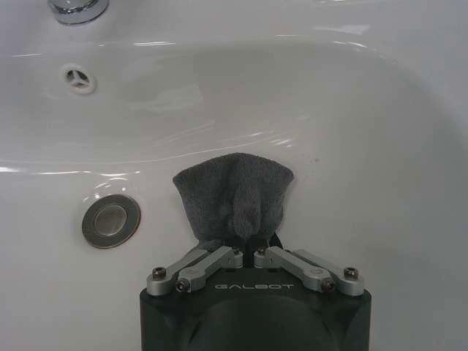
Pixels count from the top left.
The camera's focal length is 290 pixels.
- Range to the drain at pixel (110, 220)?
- It's roughly 0.288 m from the lens.
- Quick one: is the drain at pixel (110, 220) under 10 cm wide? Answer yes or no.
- Yes
